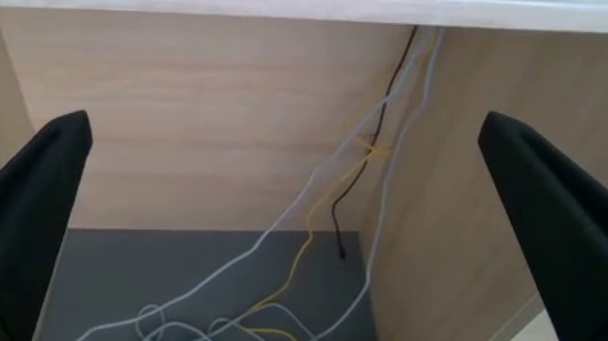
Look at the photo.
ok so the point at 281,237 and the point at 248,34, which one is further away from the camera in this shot point at 281,237
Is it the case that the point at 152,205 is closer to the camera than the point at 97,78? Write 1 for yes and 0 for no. 0
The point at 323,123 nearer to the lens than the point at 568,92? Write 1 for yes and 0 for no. 0
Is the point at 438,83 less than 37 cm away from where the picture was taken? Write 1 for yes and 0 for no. 0
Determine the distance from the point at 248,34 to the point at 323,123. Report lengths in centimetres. 25.7
